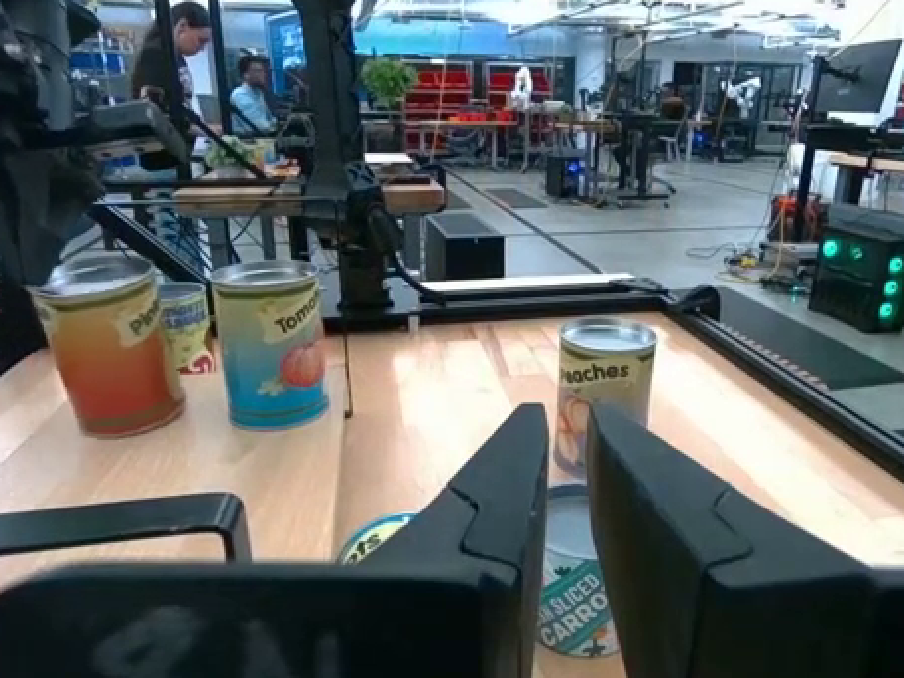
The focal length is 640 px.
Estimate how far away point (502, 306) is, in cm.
79.0
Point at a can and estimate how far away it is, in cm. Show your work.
Location: (98, 308)
Edge pixels: (85, 258), (135, 433)
Size in pixels = √((135 − 85)² + (433 − 258)²) = 182 px
Physical size ≈ 11.8 cm
Depth = focal length × physical size ÷ size in pixels = 640 × 11.8 ÷ 182 = 41.5 cm
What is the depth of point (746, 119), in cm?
487.8
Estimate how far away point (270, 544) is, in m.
0.311
